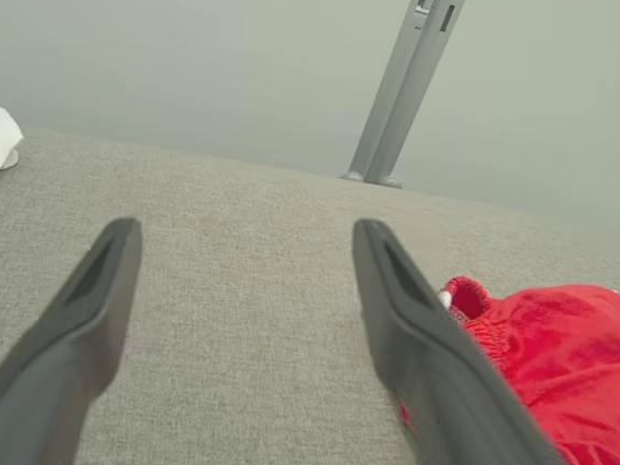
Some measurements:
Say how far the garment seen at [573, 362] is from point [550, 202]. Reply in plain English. Roughly 71.7 centimeters.
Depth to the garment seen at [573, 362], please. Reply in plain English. 27.6 centimeters from the camera.
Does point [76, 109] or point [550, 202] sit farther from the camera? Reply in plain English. The more distant is point [550, 202].
